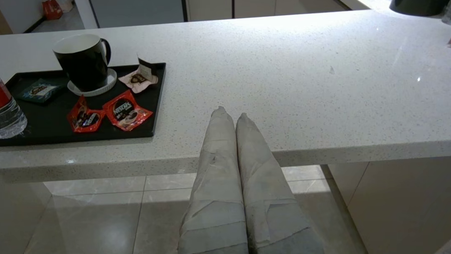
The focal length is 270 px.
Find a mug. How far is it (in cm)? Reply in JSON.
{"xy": [83, 58], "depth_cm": 48.7}
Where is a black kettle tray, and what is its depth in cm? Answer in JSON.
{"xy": [48, 130], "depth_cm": 45.4}
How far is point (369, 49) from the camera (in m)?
0.61
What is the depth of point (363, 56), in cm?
58.9
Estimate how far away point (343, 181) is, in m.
1.24
